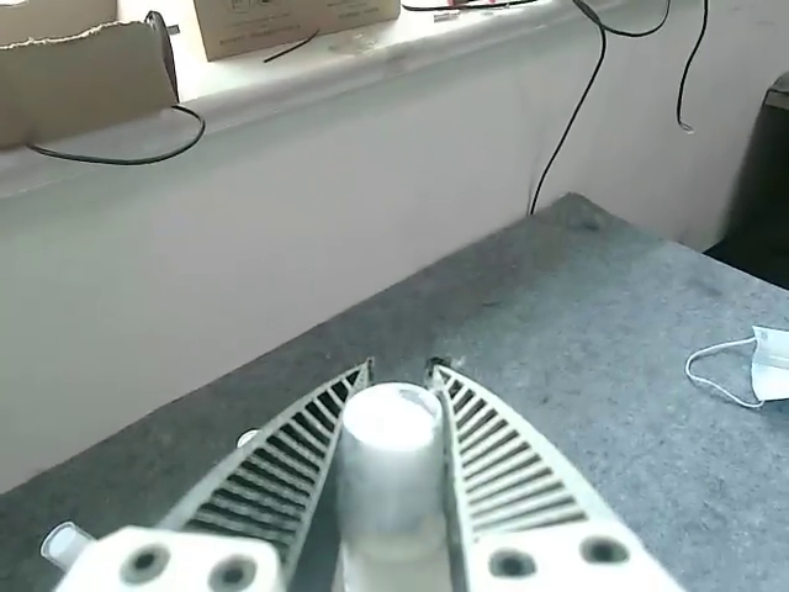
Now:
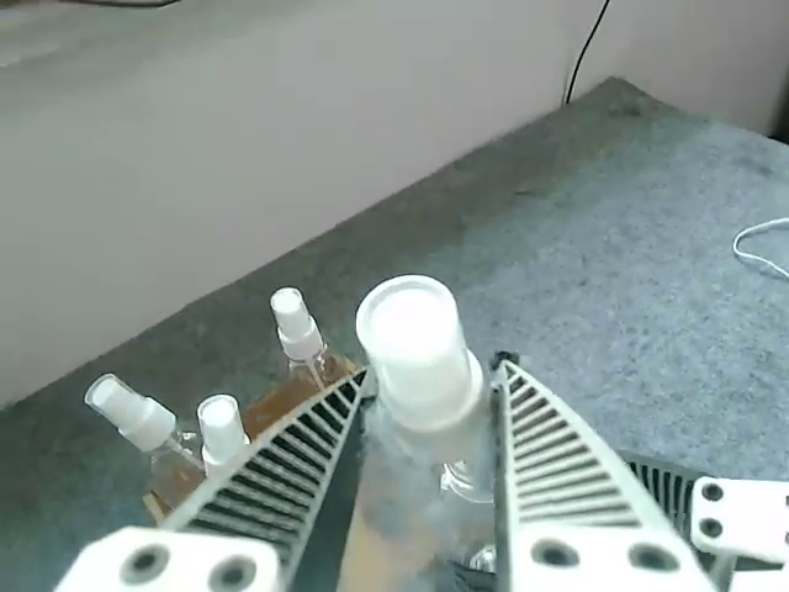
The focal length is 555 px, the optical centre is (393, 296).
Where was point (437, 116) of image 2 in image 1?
[409, 228]
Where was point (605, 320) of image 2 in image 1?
[567, 440]
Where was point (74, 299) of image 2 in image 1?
[39, 408]
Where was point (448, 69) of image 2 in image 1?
[420, 188]
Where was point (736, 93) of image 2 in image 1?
[688, 201]
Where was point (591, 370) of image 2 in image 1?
hidden
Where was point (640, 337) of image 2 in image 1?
[600, 460]
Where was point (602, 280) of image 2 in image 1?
[563, 398]
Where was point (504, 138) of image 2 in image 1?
[473, 247]
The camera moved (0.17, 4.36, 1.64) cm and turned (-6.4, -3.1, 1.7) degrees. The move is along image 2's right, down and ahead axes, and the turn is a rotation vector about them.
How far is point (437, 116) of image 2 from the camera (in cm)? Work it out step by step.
Same point in image 1: (409, 228)
Lens distortion: small
Corrected for the turn = (409, 228) rotated by (6.4, 3.1, -1.7) degrees = (437, 163)
Disparity in y = 163 − 116 = 47 px
Pixels from centre = 163 − 296 = -133 px
Depth = (focal length × move down − pixels from centre × move ahead) / disparity = (555 × 4.36 − (-133) × 1.64) / 47 = (2419.8 − (-218.12)) / 47 = 2637.92 / 47 = 56.1 cm
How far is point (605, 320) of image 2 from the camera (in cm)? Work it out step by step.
Same point in image 1: (567, 440)
Lens distortion: small
Corrected for the turn = (567, 440) rotated by (6.4, 3.1, -1.7) degrees = (600, 372)
Disparity in y = 372 − 320 = 52 px
Pixels from centre = 372 − 296 = 76 px
Depth = (focal length × move down − pixels from centre × move ahead) / disparity = (555 × 4.36 − 76 × 1.64) / 52 = (2419.8 − 124.64) / 52 = 2295.16 / 52 = 44.1 cm
